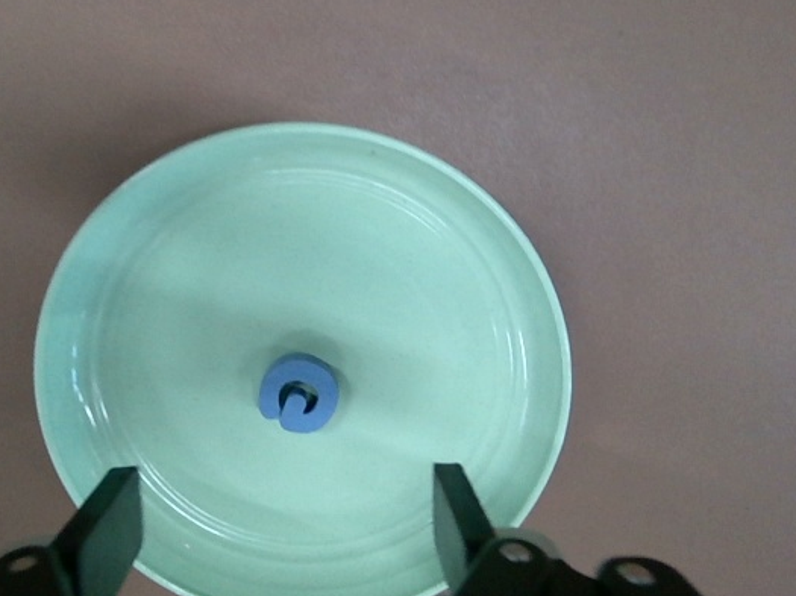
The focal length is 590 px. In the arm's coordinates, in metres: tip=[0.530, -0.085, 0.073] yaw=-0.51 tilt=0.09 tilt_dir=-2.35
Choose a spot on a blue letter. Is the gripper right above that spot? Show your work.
Blue letter: pixel (299, 393)
Going straight down, the gripper lands at: (299, 387)
Error right in the image ≈ 0.000 m
Error up in the image ≈ -0.002 m
Image right, in the arm's axes = (cos(yaw), sin(yaw)) = (cos(-0.51), sin(-0.51)) = (0.873, -0.488)
Image up, in the arm's axes = (-sin(yaw), cos(yaw)) = (0.488, 0.873)
Move = error right × image right + error up × image up = 0.000 × (0.873, -0.488) + (-0.002) × (0.488, 0.873) = (-0.001, -0.002) m
Goal = tip + move = (0.530, -0.085) + (-0.001, -0.002) = (0.529, -0.087) m
Distance to move = √((-0.001)² + (-0.002)²) = 0.002 m
Lined up (within 0.02 m)? 0.002 < 0.02, so yes
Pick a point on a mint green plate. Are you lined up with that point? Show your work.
Mint green plate: pixel (443, 298)
Going straight down, the gripper lands at: (299, 387)
Error right in the image ≈ 0.057 m
Error up in the image ≈ 0.034 m
Image right, in the arm's axes = (cos(yaw), sin(yaw)) = (cos(-0.51), sin(-0.51)) = (0.873, -0.488)
Image up, in the arm's axes = (-sin(yaw), cos(yaw)) = (0.488, 0.873)
Move = error right × image right + error up × image up = 0.057 × (0.873, -0.488) + 0.034 × (0.488, 0.873) = (0.066, 0.002) m
Goal = tip + move = (0.530, -0.085) + (0.066, 0.002) = (0.596, -0.083) m
Distance to move = √(0.066² + 0.002²) = 0.066 m
Lined up (within 0.02 m)? 0.066 ≥ 0.02, so no
